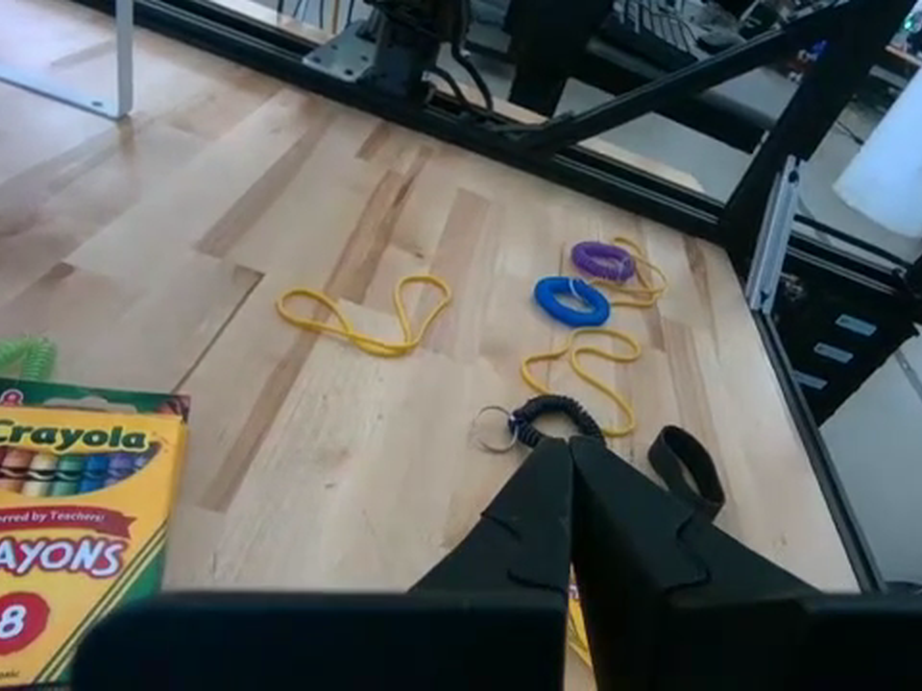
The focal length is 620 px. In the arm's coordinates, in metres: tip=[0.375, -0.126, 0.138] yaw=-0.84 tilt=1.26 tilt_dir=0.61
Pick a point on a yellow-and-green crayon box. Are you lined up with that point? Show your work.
Yellow-and-green crayon box: pixel (31, 540)
Where the gripper would land if lowered straight down: below the image
Gap right in the image ≈ -0.123 m
Gap up in the image ≈ 0.042 m
Image right, in the arm's axes = (cos(yaw), sin(yaw)) = (cos(-0.84), sin(-0.84)) = (0.667, -0.745)
Image up, in the arm's axes = (-sin(yaw), cos(yaw)) = (0.745, 0.667)
Move = gap right × image right + gap up × image up = -0.123 × (0.667, -0.745) + 0.042 × (0.745, 0.667) = (-0.051, 0.120) m
Target = tip + move = (0.375, -0.126) + (-0.051, 0.120) = (0.324, -0.006) m
Length of the move = √((-0.051)² + 0.120²) = 0.130 m
Lined up (within 0.02 m)? 0.130 ≥ 0.02, so no
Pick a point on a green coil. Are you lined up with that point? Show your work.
Green coil: pixel (31, 348)
Where the gripper would land if lowered straight down: below the image
Gap right in the image ≈ -0.174 m
Gap up in the image ≈ 0.130 m
Image right, in the arm's axes = (cos(yaw), sin(yaw)) = (cos(-0.84), sin(-0.84)) = (0.667, -0.745)
Image up, in the arm's axes = (-sin(yaw), cos(yaw)) = (0.745, 0.667)
Move = gap right × image right + gap up × image up = -0.174 × (0.667, -0.745) + 0.130 × (0.745, 0.667) = (-0.019, 0.216) m
Target = tip + move = (0.375, -0.126) + (-0.019, 0.216) = (0.356, 0.090) m
Length of the move = √((-0.019)² + 0.216²) = 0.217 m
Lined up (within 0.02 m)? 0.217 ≥ 0.02, so no
